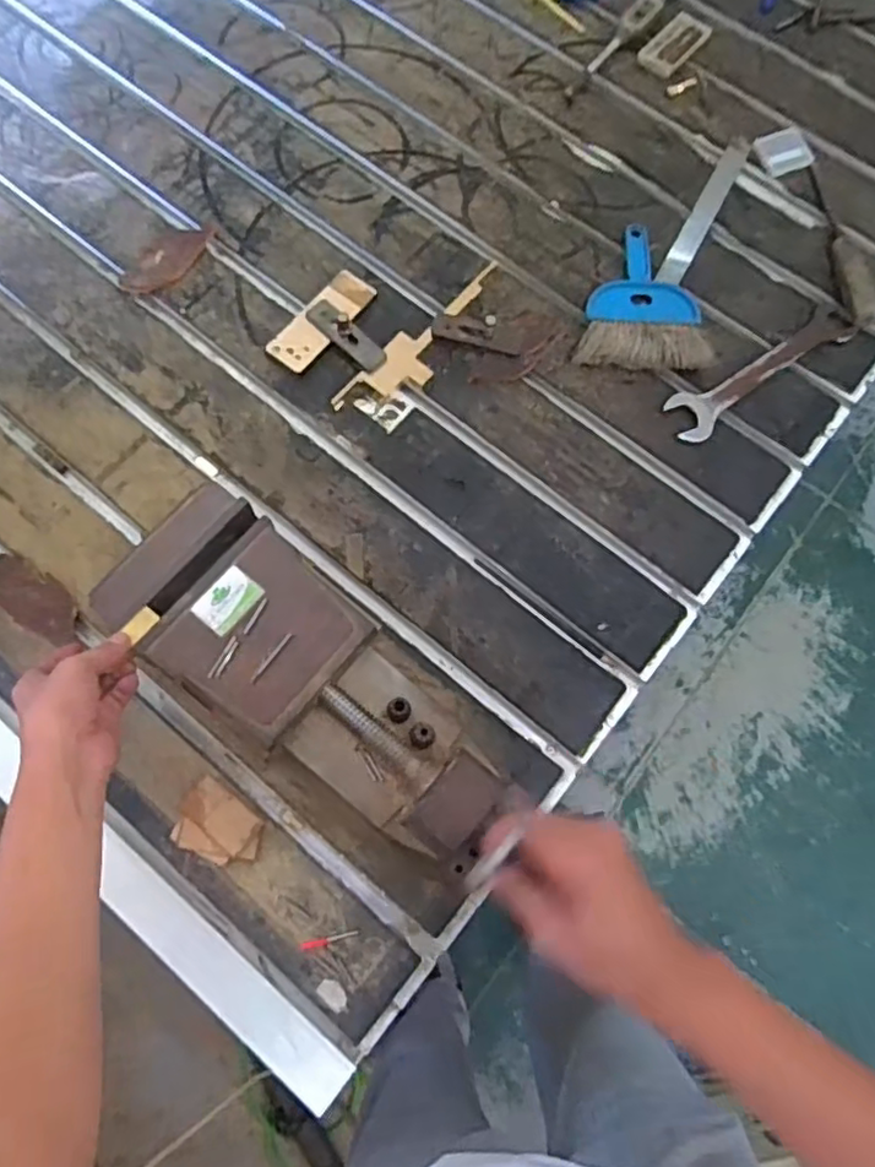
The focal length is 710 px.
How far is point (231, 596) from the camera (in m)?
0.575
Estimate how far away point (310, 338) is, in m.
0.766
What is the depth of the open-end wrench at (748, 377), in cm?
76.9
